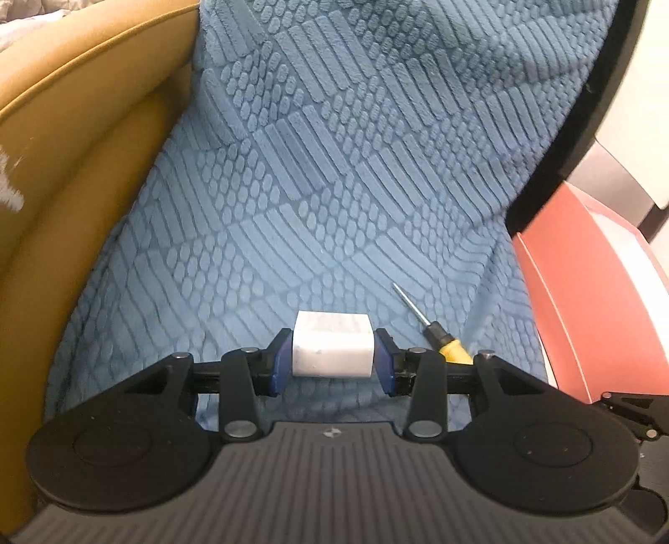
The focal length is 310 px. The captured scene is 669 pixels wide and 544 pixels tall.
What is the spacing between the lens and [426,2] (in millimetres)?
172

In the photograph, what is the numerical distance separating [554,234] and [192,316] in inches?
14.05

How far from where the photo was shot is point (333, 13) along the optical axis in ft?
0.585

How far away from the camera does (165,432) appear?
5.5 centimetres

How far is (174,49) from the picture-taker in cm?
14.1

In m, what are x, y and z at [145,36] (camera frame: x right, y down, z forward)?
(-0.094, -0.114, 0.102)

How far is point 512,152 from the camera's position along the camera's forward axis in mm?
269

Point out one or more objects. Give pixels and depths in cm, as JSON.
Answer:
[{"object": "white plastic charger block", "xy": [333, 350], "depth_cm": 13.4}]

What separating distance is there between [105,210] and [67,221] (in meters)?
0.033

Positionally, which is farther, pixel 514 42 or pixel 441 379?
pixel 514 42

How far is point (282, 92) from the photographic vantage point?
0.218 m

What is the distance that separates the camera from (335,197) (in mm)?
242

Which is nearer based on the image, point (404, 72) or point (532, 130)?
point (404, 72)

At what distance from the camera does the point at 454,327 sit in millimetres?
211

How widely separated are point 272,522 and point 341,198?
226 millimetres

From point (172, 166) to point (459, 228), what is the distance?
0.241m

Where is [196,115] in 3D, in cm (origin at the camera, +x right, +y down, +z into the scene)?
(-10.0, -10.8, 18.9)

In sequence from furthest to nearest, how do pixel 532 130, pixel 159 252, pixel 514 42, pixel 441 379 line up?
pixel 532 130 → pixel 514 42 → pixel 159 252 → pixel 441 379
